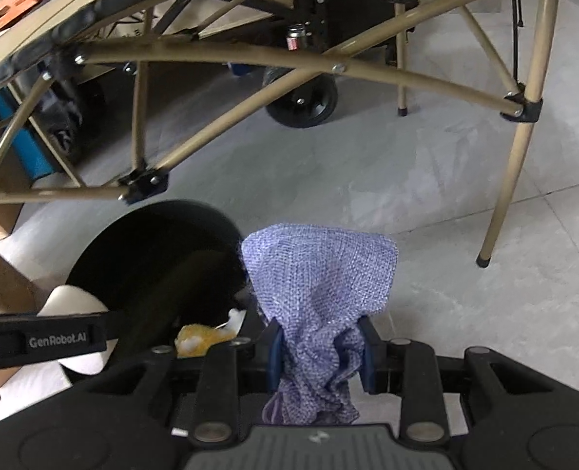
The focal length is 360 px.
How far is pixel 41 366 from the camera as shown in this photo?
597mm

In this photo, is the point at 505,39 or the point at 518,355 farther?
the point at 505,39

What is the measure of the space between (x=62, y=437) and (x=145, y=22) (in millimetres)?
519

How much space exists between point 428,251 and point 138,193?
0.46 metres

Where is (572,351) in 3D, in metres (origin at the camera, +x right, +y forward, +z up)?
(0.437, 0.416, -0.184)

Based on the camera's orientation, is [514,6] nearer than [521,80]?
Yes

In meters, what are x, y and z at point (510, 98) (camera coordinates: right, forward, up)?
(0.224, 0.304, 0.144)

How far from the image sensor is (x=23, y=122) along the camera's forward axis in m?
0.26

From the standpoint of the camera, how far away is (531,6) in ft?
3.84

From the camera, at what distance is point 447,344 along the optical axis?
48.5 cm

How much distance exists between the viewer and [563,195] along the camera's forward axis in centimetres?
58.1

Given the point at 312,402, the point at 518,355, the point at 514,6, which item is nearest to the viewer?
the point at 312,402

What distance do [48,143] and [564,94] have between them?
4.504 feet

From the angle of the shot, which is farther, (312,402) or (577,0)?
(577,0)

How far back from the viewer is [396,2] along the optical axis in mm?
562

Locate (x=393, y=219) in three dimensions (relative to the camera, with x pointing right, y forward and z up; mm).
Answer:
(187, 636, 28)

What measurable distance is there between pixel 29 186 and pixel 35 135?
21.2 cm

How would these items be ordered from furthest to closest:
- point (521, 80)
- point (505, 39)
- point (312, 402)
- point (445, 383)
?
point (505, 39)
point (521, 80)
point (312, 402)
point (445, 383)

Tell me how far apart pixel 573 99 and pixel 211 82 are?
1121 mm

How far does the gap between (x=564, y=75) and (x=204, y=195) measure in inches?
44.32

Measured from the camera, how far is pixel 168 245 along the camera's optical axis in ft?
1.36

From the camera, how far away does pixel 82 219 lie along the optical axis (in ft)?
2.72

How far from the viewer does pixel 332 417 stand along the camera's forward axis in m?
0.12
